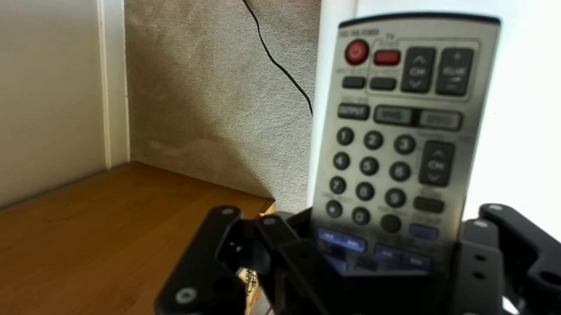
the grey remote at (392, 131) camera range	102 millimetres
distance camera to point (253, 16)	891 millimetres
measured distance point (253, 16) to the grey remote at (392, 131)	887 millimetres
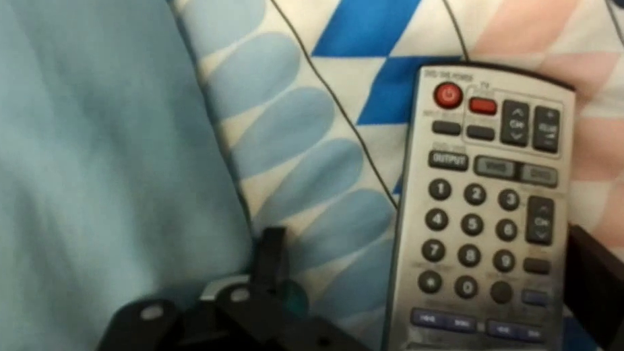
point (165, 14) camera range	133 millimetres
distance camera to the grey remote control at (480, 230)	139 millimetres
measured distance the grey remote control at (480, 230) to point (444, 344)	33 millimetres
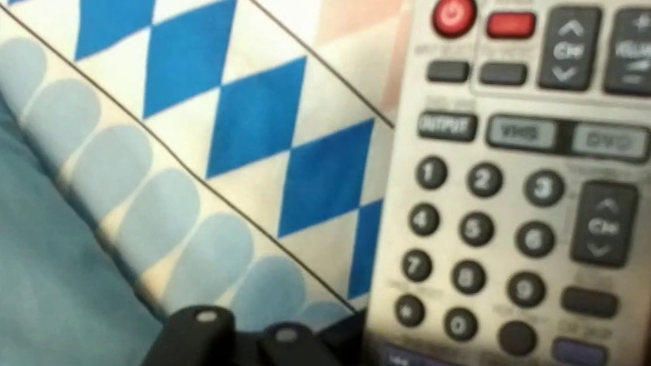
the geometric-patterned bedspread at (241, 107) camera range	170 millimetres
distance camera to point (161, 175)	170 millimetres
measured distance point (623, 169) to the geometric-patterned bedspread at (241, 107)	104 millimetres
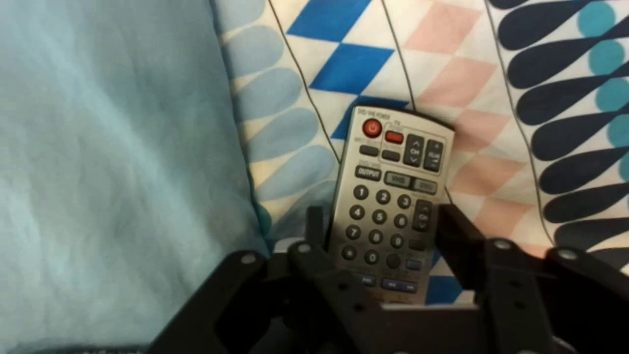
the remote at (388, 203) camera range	156 millimetres
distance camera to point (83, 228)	109 millimetres
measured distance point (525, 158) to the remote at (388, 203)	77 millimetres
